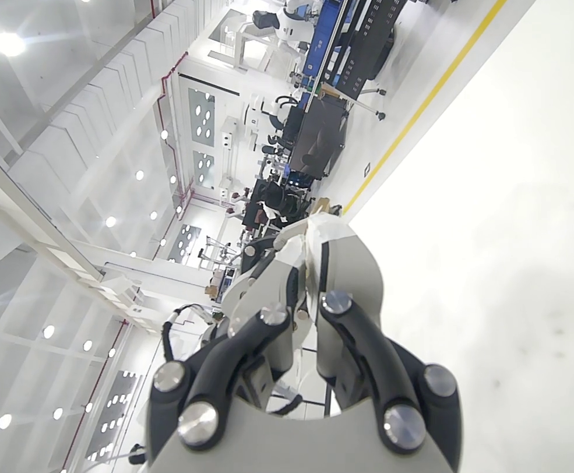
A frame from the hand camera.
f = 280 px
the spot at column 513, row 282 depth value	25.8cm
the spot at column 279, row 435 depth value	6.3cm
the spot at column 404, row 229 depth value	47.5cm
